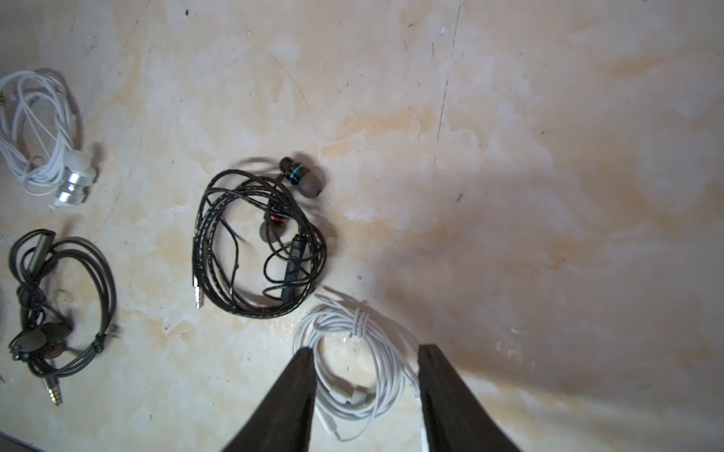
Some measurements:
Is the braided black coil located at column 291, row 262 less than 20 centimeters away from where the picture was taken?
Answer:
yes
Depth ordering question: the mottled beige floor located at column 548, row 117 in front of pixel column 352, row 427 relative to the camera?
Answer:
yes
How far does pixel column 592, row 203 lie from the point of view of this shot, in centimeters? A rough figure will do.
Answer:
It's 11 centimeters away.
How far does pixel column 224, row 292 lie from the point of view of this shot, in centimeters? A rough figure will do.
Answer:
The depth is 16 centimeters.
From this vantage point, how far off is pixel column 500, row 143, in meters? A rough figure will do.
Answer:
It's about 0.12 meters away.
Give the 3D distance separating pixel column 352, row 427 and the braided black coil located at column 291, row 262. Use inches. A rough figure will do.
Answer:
4 inches
